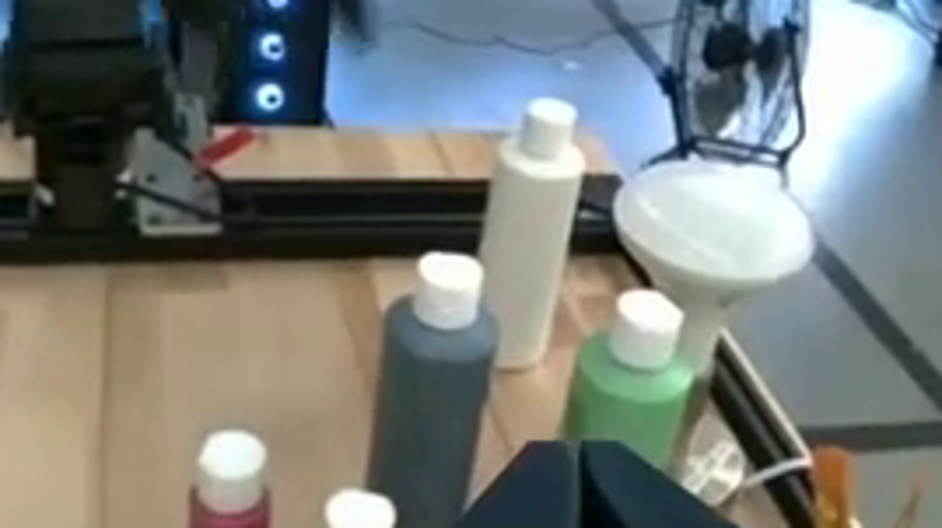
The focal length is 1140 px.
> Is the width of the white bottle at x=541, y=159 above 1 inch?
Yes
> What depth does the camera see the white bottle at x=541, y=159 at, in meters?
0.611 meters
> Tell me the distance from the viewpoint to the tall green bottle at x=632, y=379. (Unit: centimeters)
46.6 centimeters
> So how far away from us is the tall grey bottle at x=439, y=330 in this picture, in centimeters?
47.2 centimeters
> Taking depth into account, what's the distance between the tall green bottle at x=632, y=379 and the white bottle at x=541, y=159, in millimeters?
183 millimeters
